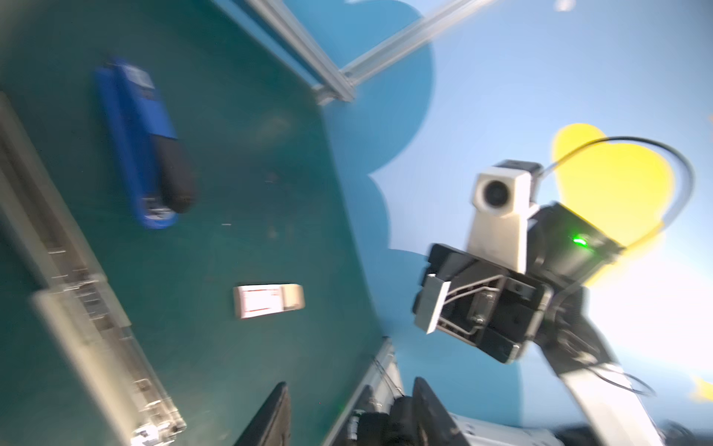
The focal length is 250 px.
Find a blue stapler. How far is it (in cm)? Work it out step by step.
Pixel: (154, 166)
Edges: (116, 150), (175, 133)
Apparent span = √((175 - 116)² + (150 - 133)²) = 61 px
Physical span ≈ 5.7 cm
Depth = focal length · physical span / apparent span = 250 · 5.7 / 61 = 23.4 cm
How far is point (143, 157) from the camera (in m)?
0.24
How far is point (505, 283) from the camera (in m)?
0.21
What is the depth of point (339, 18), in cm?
53.1
